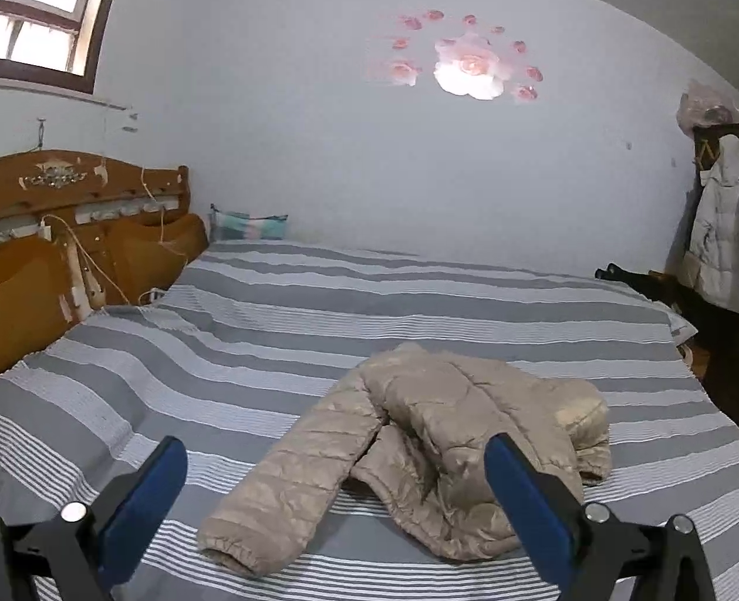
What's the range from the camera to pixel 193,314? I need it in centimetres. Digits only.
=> 107.7
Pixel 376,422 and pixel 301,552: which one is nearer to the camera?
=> pixel 301,552
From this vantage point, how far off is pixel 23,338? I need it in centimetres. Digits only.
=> 59.7
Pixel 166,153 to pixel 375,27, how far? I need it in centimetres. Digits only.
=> 129.0
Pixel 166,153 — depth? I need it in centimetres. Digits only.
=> 147.4
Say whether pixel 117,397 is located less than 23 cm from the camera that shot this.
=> No
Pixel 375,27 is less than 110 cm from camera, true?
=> No
